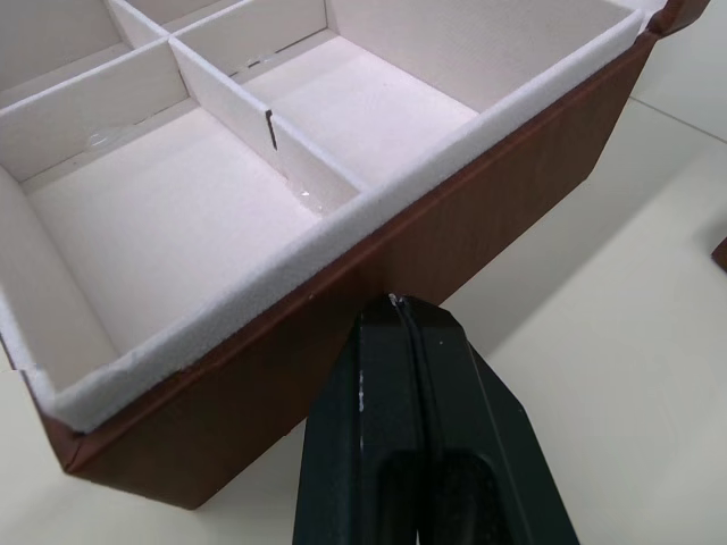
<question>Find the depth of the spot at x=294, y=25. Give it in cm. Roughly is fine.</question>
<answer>About 20 cm from the camera.</answer>
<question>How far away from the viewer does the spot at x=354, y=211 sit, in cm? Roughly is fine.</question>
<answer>8 cm from the camera.</answer>
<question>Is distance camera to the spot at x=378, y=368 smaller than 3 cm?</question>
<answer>Nope</answer>
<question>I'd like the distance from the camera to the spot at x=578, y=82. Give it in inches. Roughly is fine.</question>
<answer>4 in or so.</answer>
